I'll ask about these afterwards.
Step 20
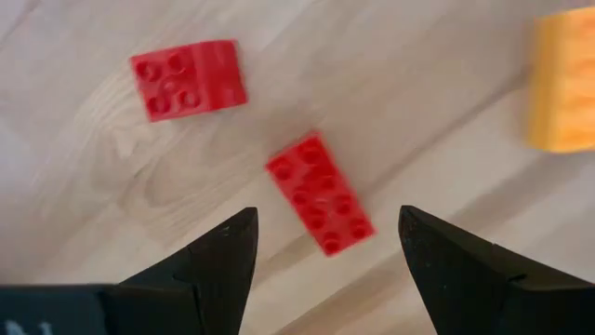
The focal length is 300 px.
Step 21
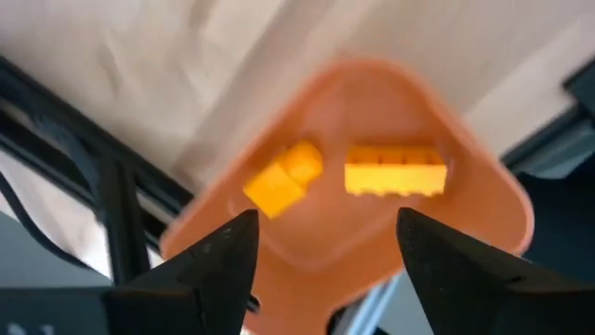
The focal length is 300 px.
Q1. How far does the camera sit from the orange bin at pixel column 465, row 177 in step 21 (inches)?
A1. The depth of the orange bin at pixel column 465, row 177 in step 21 is 7.9 inches.

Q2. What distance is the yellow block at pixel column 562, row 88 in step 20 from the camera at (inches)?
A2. The camera is separated from the yellow block at pixel column 562, row 88 in step 20 by 5.3 inches.

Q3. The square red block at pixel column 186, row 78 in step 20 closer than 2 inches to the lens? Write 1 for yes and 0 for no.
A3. 0

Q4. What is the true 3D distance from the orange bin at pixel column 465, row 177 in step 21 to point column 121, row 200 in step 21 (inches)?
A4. The distance separating the orange bin at pixel column 465, row 177 in step 21 and point column 121, row 200 in step 21 is roughly 9.7 inches.

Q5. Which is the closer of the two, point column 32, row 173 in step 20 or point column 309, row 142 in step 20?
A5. In the comparison between point column 32, row 173 in step 20 and point column 309, row 142 in step 20, the closer to the camera is point column 309, row 142 in step 20.

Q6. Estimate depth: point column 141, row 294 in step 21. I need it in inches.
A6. By my estimate, point column 141, row 294 in step 21 is 1.6 inches from the camera.

